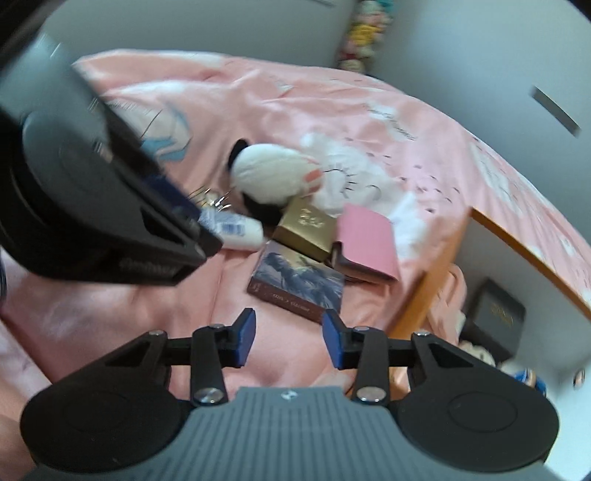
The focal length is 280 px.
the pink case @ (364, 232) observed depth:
32 centimeters
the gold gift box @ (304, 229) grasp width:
6 centimeters
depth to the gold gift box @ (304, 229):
29 centimeters
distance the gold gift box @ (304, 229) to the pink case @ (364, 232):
8 centimeters
